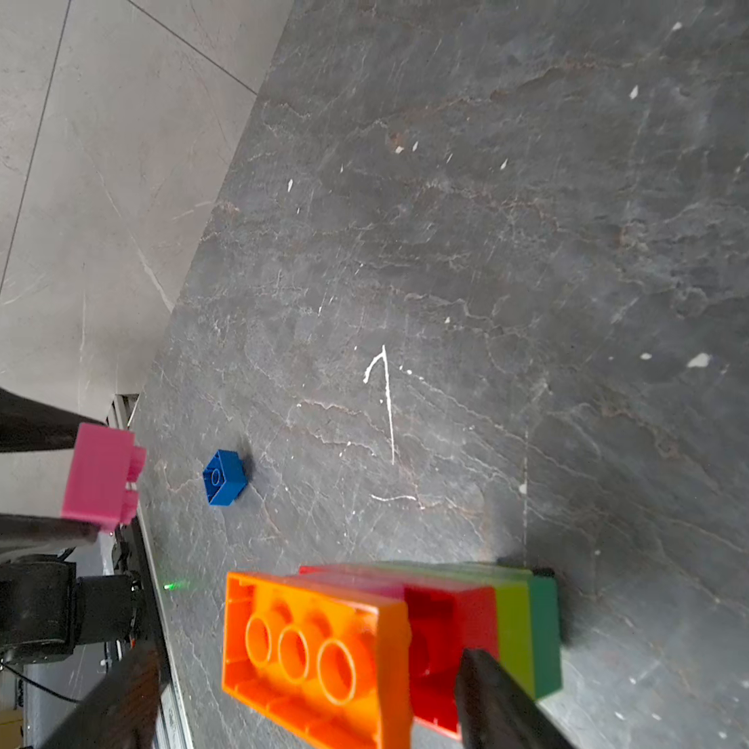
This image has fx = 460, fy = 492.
**Which way to the green block at column 506, row 608 from the tool tip, left or right?**
right

**How far does the arm still need to advance before the fingertips are even with the green block at column 506, row 608, in cm? Just the number.**
3.3

**Determine if the end effector, advanced 44 cm along its pointing direction, would still be short of the blue lego brick. Yes or no?**
No

**What's the sideways correction so the jaws line up with the blue lego brick, in cm? Just the number. Positive means right.**
-7.4

